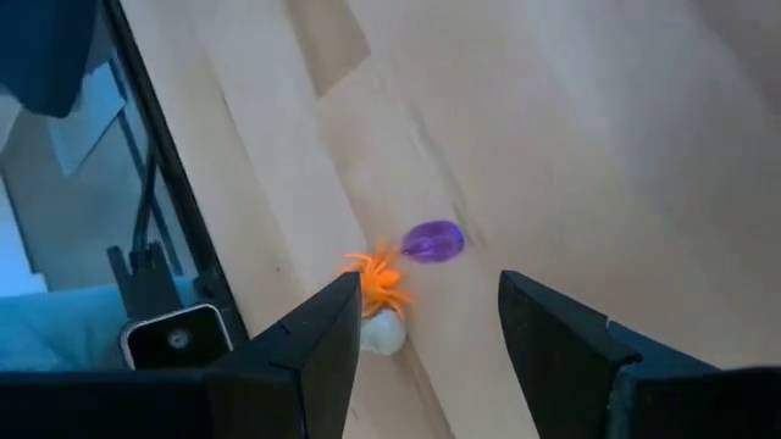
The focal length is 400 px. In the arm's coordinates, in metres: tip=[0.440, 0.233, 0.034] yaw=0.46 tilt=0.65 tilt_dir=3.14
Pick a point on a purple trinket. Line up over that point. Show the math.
Purple trinket: at (432, 244)
Where the gripper would land: (483, 268)
Offset right in the image ≈ -0.018 m
Offset up in the image ≈ 0.007 m
Image right, in the arm's axes = (cos(yaw), sin(yaw)) = (cos(0.46), sin(0.46)) = (0.896, 0.444)
Image up, in the arm's axes = (-sin(yaw), cos(yaw)) = (-0.444, 0.896)
Move = offset right × image right + offset up × image up = -0.018 × (0.896, 0.444) + 0.007 × (-0.444, 0.896) = (-0.019, -0.002) m
Target = tip + move = (0.440, 0.233) + (-0.019, -0.002) = (0.421, 0.231) m
Distance to move = √((-0.019)² + (-0.002)²) = 0.019 m
Lined up before the move (within 0.02 m)? 0.019 < 0.02, so yes
